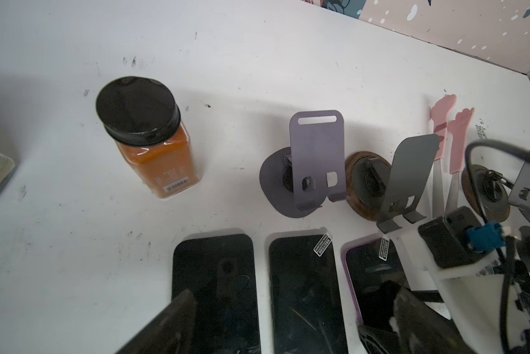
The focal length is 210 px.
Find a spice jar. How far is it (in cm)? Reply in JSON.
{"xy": [137, 109], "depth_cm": 13.0}
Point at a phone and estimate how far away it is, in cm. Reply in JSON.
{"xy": [310, 341], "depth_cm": 20.2}
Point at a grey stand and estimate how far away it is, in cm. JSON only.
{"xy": [293, 175], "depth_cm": 19.4}
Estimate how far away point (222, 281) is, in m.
0.197
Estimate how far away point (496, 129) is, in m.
0.438
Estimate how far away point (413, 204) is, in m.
0.253
